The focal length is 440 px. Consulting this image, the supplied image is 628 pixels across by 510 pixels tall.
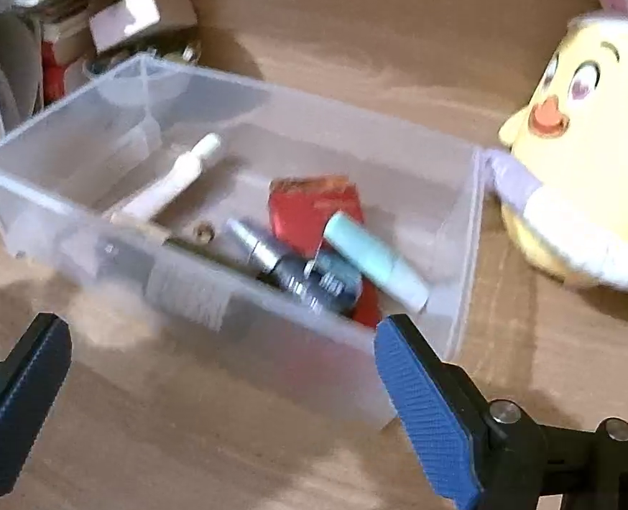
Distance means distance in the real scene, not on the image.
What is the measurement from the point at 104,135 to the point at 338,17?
217 mm

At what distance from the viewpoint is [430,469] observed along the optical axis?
0.084 metres

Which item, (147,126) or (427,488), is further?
(147,126)

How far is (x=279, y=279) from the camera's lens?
0.222 m

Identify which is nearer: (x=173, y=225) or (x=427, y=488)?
(x=427, y=488)

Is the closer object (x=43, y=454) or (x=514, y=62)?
(x=43, y=454)

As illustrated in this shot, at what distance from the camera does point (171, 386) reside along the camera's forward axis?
0.206m

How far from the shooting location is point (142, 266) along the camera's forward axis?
18.2 centimetres

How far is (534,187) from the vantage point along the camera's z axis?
0.739 ft

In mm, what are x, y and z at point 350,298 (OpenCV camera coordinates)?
(18, 21, 211)

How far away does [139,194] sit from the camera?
0.905 feet

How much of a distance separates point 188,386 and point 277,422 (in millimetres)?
48

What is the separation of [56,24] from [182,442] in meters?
0.341

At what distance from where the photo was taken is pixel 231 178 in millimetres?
321

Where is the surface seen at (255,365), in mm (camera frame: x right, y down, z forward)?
(-27, 53, 207)

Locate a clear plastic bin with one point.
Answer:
(461, 275)

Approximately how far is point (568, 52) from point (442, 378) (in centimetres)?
24.6

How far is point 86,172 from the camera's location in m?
0.275

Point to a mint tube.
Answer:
[375, 261]
